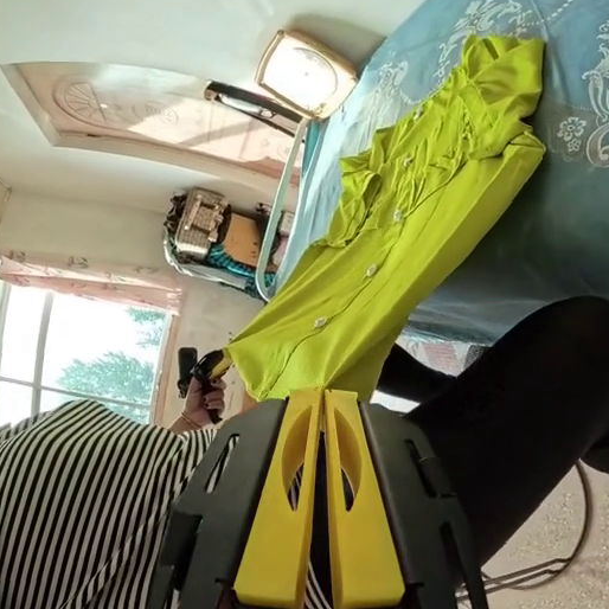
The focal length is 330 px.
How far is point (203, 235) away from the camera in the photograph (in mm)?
3192

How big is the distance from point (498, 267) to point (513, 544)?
0.89 m

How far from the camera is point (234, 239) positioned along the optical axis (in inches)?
136.34

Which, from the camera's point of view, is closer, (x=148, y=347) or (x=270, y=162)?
(x=270, y=162)

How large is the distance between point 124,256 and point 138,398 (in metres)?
1.83

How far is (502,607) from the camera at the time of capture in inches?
23.98

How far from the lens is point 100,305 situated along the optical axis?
12.691ft

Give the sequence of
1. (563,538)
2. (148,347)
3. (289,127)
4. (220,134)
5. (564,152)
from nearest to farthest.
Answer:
(564,152), (563,538), (289,127), (220,134), (148,347)

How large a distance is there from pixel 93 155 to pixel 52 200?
55.84 inches

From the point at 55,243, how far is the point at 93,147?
1.62 metres

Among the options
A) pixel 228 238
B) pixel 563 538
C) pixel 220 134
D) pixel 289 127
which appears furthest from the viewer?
pixel 228 238

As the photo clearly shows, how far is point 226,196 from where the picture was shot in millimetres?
3338

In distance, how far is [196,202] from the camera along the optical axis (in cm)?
317.4

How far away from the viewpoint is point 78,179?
320.1 cm

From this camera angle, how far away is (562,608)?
17.80 inches

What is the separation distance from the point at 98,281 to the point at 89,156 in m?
1.55

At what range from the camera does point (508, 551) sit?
2.312 ft

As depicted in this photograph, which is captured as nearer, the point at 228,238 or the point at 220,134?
the point at 220,134

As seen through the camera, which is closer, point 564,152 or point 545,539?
point 564,152

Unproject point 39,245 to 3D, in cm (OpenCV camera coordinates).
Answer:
(-327.6, -95.7, 347.7)

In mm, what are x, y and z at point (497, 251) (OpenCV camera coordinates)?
(273, -90, 437)

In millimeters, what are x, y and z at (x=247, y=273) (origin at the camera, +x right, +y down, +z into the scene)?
(-600, -342, 3516)

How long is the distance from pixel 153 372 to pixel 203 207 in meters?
2.21
